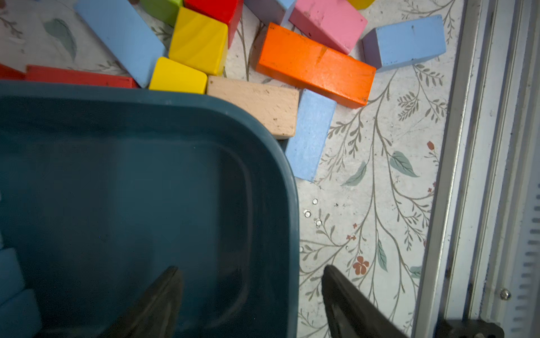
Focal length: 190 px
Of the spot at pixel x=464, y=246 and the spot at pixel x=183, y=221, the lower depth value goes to the spot at pixel x=183, y=221.
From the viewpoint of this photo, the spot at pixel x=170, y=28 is one hundred thirty millimetres away.
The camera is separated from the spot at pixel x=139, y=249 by one hundred thirty-seven millimetres.
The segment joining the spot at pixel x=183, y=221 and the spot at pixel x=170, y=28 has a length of one hundred twenty-seven millimetres.
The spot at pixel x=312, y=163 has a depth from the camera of one hundred forty millimetres.
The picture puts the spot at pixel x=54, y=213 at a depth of one hundred twenty-eight millimetres.
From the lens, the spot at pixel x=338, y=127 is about one hundred fifty-six millimetres away.
